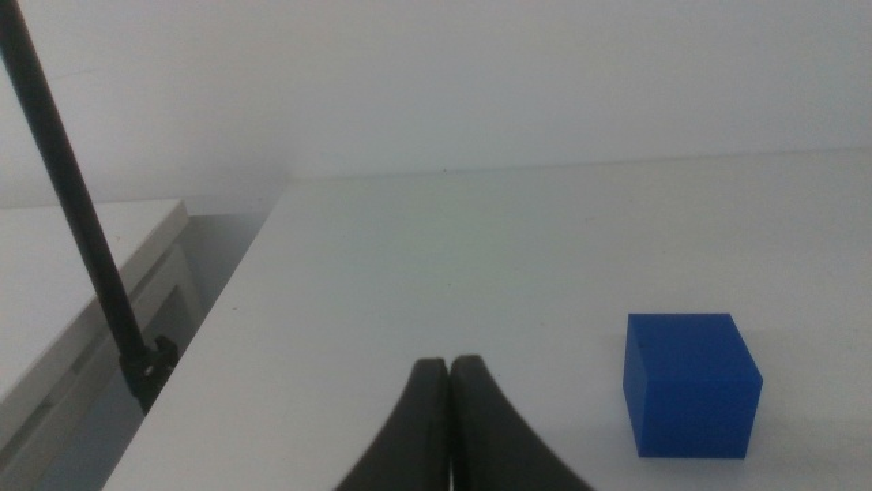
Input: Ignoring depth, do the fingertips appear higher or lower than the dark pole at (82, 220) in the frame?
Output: lower
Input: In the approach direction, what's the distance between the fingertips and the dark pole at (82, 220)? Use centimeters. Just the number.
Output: 28.8
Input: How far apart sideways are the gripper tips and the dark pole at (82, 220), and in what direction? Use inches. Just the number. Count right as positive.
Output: -9.3
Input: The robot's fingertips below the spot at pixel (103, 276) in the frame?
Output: yes
